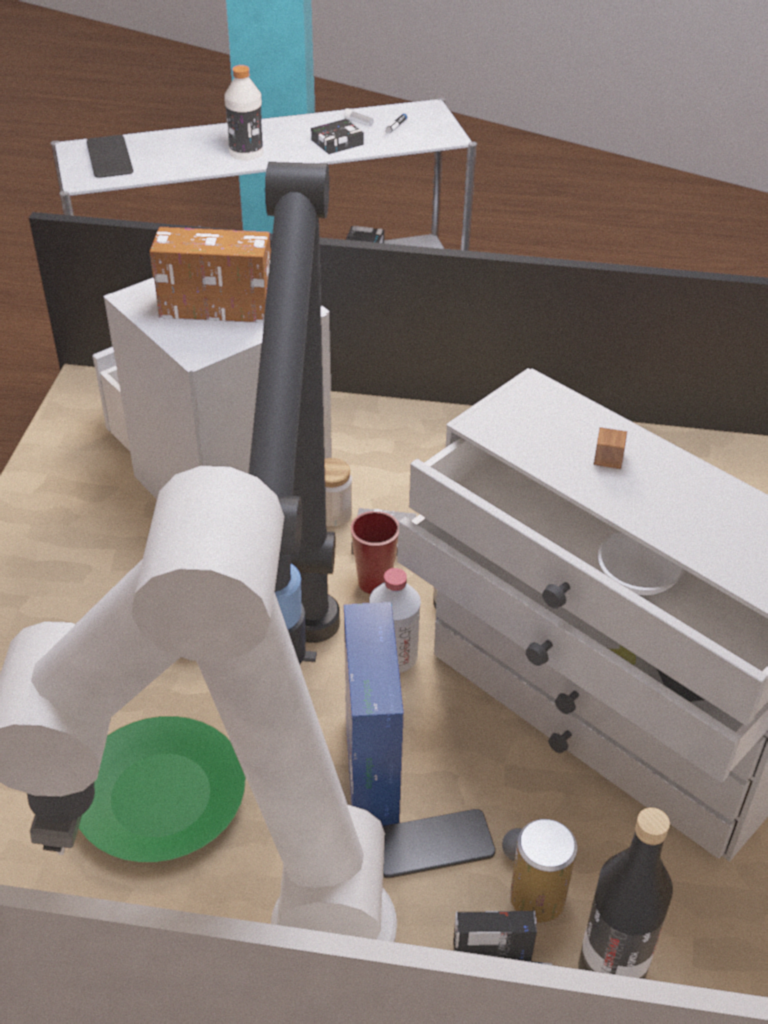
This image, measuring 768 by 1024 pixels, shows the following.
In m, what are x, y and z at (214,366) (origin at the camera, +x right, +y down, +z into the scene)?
(-0.229, -0.196, 1.670)

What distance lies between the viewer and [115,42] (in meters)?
5.171

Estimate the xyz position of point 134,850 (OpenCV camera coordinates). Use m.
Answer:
(-0.301, 0.408, 1.492)

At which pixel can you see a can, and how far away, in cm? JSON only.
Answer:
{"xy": [543, 869], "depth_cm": 136.4}

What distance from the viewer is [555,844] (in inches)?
54.45

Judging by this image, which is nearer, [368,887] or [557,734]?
[368,887]

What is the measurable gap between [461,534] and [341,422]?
0.731 metres

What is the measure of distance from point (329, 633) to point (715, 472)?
1.989ft

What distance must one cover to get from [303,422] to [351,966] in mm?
654

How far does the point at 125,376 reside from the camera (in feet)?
6.066

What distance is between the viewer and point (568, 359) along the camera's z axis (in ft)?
6.763

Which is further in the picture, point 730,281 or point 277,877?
point 730,281

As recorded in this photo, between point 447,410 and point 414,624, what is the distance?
58.6cm

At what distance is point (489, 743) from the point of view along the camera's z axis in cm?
163.2

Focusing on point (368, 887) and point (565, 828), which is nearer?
point (368, 887)

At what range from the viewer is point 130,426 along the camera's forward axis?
6.319 feet

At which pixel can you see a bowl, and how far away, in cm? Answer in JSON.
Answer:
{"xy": [636, 565], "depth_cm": 140.5}

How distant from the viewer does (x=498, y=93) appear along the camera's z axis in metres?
4.588

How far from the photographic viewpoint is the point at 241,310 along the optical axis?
5.648 ft
